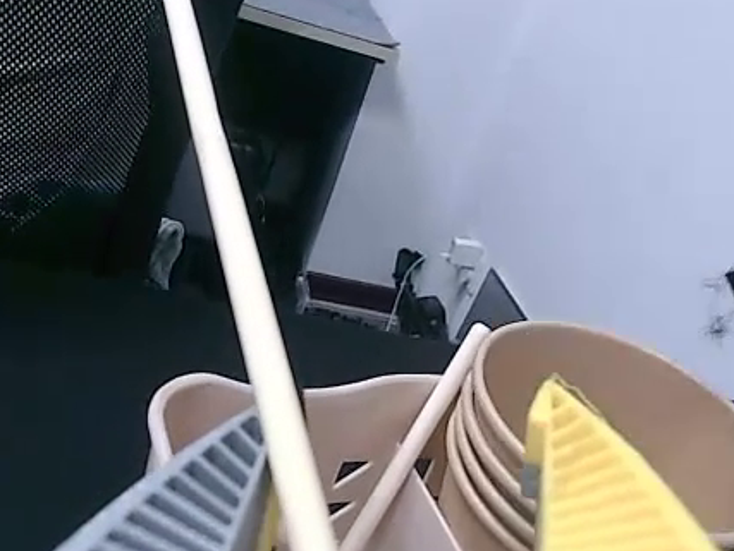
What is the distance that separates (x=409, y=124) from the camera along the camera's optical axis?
60.06 inches

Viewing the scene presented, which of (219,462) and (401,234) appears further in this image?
(401,234)

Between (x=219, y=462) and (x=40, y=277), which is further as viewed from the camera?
(x=40, y=277)

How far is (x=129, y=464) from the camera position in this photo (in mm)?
379

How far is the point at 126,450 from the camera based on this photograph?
38.7cm

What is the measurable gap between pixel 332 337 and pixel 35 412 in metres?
0.210

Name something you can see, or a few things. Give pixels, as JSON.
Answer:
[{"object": "stick", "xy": [248, 296]}, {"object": "basket", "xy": [188, 400]}]

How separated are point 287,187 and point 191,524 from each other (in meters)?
1.440

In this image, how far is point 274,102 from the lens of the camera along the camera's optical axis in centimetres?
139.9

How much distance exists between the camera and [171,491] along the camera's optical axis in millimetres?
99

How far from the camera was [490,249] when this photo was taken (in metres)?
1.459

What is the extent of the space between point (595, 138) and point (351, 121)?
17.96 inches

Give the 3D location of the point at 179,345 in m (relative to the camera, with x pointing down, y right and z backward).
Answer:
(0.043, -0.114, -0.474)

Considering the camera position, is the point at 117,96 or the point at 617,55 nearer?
the point at 117,96

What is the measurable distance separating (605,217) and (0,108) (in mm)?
907

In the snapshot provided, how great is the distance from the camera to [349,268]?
66.61 inches

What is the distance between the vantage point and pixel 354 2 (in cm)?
146.2

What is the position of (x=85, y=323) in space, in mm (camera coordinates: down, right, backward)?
(29, -168, -463)
